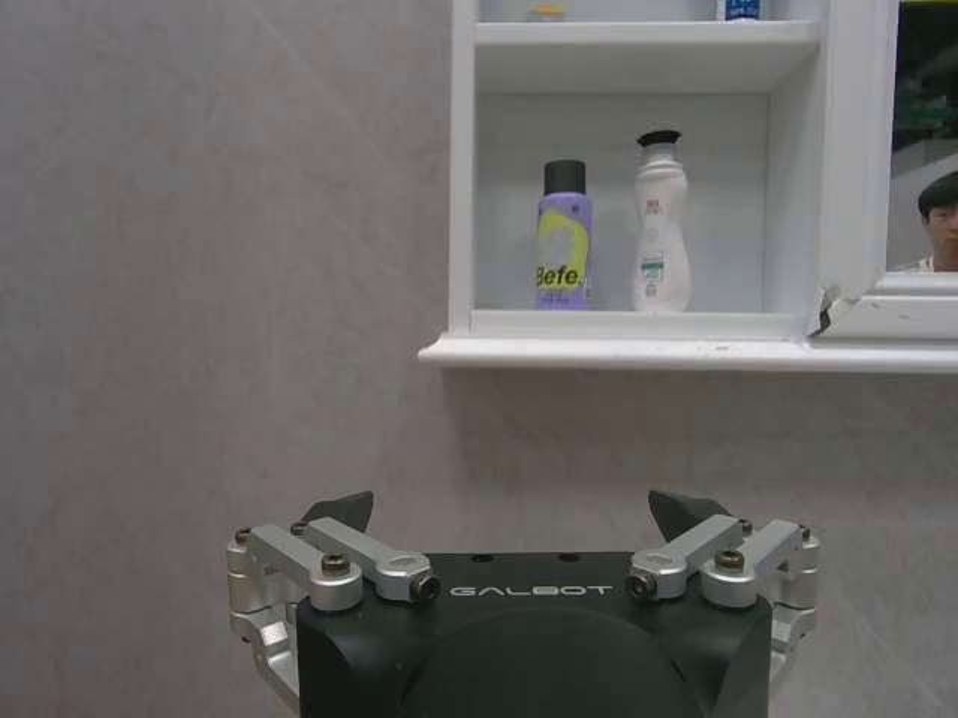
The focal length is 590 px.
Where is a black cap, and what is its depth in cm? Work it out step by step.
Pixel: (563, 172)
Edges: (545, 178), (586, 178)
Span in pixels = 586 - 545 = 41 px
Physical span ≈ 3.2 cm
Depth = focal length * physical span / span in pixels = 590 * 3.2 / 41 = 46.0 cm
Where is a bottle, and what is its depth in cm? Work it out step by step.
Pixel: (663, 272)
Edges: (662, 130), (662, 311)
Span in pixels = 311 - 130 = 181 px
Physical span ≈ 14.5 cm
Depth = focal length * physical span / span in pixels = 590 * 14.5 / 181 = 47.3 cm
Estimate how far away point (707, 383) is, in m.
0.550
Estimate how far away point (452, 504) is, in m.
0.571
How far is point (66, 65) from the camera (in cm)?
57.7
